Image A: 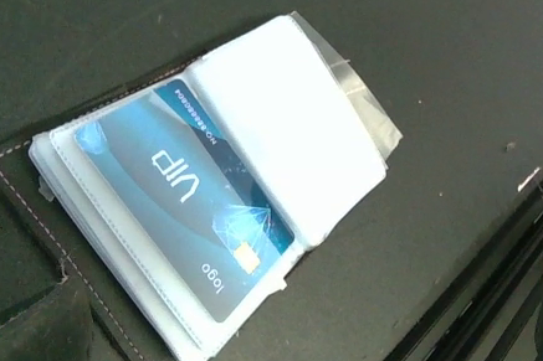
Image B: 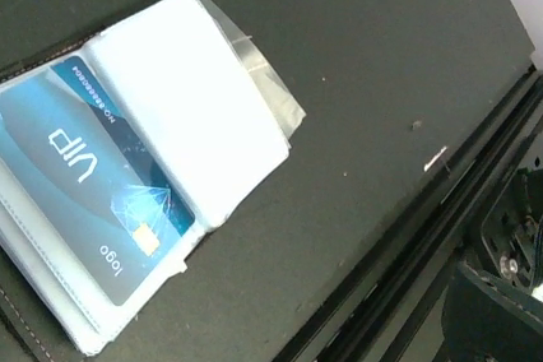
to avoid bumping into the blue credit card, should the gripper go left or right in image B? right
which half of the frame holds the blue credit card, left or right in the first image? left
